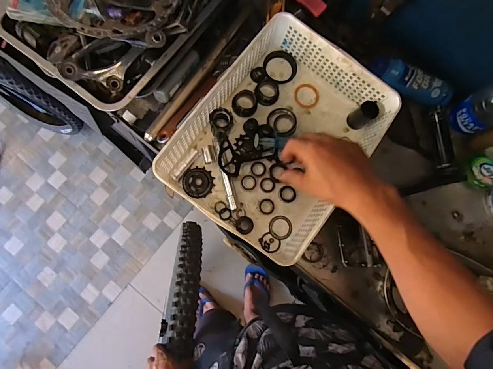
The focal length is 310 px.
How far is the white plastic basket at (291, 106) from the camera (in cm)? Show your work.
Edge pixels: (344, 52), (216, 224)
Real span ~ 34.9 cm
Span in the image = sqrt((344 - 216)**2 + (224 - 52)**2) = 214 px
Distance = focal length * real span / span in the image = 310 * 34.9 / 214 = 50.6 cm
